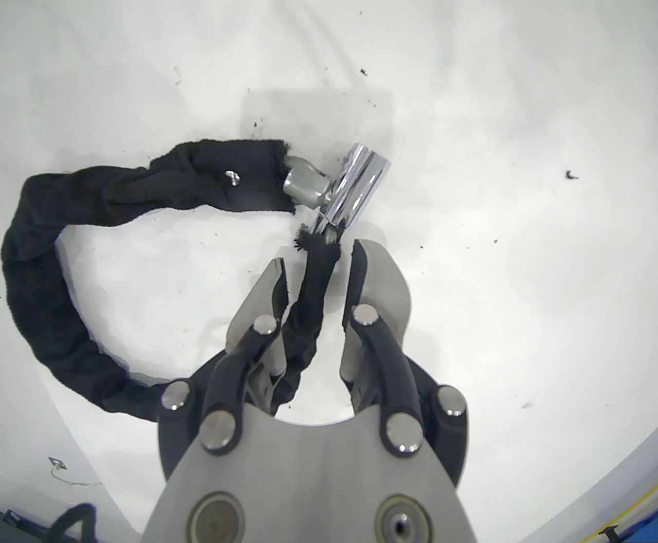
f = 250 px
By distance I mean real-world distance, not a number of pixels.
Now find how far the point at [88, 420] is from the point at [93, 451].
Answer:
~65 mm
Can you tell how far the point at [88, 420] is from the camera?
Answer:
~219 mm
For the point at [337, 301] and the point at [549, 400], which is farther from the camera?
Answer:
the point at [549, 400]
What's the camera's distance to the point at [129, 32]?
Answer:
~96 mm
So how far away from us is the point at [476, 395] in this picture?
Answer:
~178 mm
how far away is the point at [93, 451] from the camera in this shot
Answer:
~246 mm
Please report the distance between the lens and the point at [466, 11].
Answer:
~87 mm
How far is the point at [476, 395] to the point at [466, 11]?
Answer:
~227 mm
